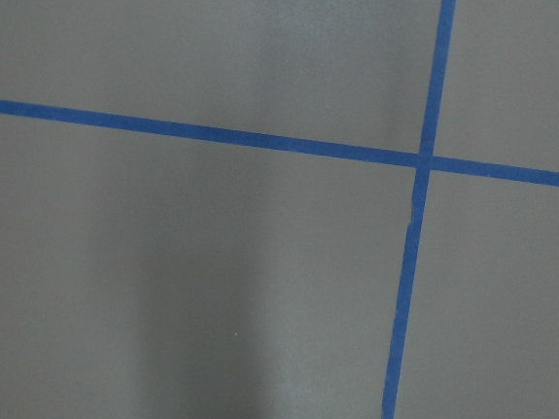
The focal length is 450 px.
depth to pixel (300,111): 32.3cm.
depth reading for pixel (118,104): 32.6cm.
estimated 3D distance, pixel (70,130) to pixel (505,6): 32.3cm.
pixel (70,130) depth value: 32.7cm.
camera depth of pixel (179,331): 32.8cm.
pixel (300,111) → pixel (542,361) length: 25.1cm.
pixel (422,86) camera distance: 32.0cm.
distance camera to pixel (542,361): 32.3cm.
